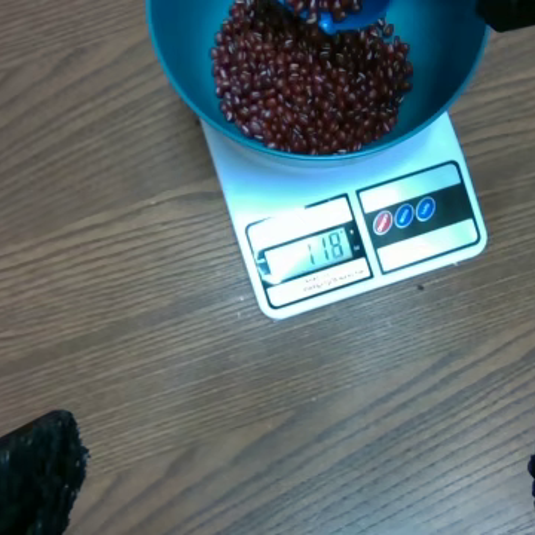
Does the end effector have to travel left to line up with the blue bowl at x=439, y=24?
No

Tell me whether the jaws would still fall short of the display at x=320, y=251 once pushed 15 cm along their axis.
Yes

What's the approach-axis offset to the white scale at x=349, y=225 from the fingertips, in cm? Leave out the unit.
21.4

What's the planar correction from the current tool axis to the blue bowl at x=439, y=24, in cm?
right: 7.0 / up: 7.8

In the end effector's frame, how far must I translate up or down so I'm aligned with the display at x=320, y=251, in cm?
down: 5.1

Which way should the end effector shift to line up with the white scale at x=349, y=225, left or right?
right

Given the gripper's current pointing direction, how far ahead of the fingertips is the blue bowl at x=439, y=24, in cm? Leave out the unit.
24.3

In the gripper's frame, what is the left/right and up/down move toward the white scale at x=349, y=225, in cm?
right: 1.9 / down: 3.6

